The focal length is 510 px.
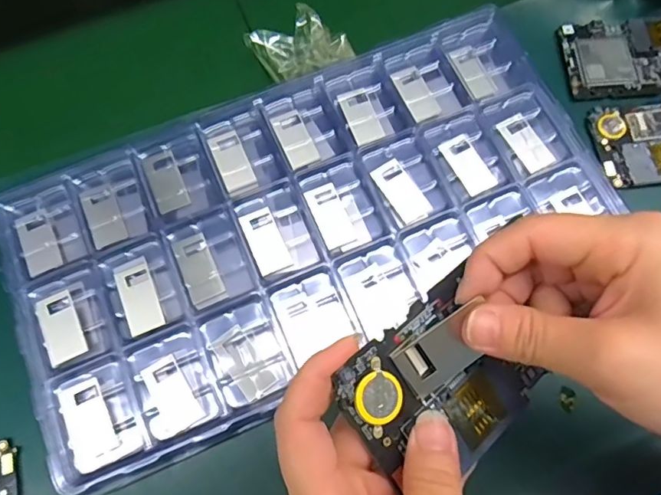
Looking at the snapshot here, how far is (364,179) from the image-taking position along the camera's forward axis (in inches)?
13.54

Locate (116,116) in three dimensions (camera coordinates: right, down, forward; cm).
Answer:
(-29.0, -17.7, 68.5)

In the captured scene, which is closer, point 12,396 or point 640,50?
point 12,396

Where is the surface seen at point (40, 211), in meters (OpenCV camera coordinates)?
(-0.197, -0.025, 0.344)

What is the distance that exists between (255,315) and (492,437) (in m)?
0.16

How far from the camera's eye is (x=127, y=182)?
351 mm

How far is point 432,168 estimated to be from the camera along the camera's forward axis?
34.7 centimetres

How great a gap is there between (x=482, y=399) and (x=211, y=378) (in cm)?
16.5

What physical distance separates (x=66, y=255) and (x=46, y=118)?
393 mm

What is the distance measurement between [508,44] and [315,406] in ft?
1.03

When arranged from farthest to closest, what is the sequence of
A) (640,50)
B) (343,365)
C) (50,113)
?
1. (50,113)
2. (640,50)
3. (343,365)

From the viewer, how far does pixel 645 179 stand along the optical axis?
1.203 feet

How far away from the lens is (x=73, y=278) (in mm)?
333

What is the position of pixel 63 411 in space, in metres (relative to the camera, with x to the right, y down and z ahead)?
(-0.160, 0.098, 0.304)

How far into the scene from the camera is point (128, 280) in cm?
32.6

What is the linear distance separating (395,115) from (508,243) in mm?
197

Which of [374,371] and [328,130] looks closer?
[374,371]

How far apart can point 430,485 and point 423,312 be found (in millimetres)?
65

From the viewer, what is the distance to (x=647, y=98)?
1.276 ft

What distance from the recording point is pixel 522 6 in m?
0.39

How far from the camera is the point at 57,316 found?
32.2 cm

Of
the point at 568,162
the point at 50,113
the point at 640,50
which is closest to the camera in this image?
the point at 568,162

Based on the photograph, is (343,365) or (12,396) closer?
(343,365)
